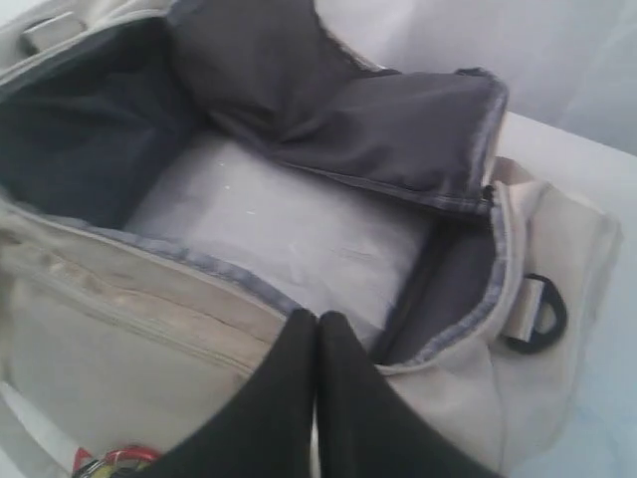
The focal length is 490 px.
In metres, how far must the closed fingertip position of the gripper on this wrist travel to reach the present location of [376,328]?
0.256

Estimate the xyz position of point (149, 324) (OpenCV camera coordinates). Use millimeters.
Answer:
(-99, 62, 292)

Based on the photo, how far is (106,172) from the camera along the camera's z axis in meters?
0.345

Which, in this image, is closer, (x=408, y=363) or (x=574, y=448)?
(x=408, y=363)

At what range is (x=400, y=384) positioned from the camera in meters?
0.244

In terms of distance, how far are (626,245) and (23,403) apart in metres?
0.566

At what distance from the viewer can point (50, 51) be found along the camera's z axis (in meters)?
0.337

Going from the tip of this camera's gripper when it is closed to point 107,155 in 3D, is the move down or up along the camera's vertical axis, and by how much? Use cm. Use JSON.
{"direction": "up", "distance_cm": 7.7}

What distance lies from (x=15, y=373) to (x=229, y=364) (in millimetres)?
148

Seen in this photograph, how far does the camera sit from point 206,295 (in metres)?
0.266

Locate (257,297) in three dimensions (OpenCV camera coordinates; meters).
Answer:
(-0.031, 0.040, 0.252)

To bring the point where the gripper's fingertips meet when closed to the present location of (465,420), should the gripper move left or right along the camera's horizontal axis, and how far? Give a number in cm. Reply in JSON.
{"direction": "right", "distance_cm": 7.2}

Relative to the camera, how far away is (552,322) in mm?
296

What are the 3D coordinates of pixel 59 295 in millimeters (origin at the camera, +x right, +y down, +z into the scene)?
(-152, 45, 292)

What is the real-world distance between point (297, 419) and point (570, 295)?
277 mm

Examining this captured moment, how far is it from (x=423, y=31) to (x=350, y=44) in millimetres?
119

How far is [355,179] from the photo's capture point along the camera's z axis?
407 millimetres

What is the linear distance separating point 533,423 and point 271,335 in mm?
146

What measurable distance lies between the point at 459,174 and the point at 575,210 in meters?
0.088

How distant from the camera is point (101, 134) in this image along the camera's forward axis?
0.353 metres

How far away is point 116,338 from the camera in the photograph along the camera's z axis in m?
0.298

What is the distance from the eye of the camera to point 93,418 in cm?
32.6

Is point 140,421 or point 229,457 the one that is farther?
point 140,421

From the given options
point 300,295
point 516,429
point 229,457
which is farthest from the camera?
point 300,295

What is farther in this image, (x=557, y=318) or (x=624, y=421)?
(x=624, y=421)

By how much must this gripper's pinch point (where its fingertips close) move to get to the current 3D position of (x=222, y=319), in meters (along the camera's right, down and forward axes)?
(-0.054, 0.026, 0.165)

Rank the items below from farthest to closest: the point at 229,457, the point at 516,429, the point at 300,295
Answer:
the point at 300,295 > the point at 516,429 > the point at 229,457
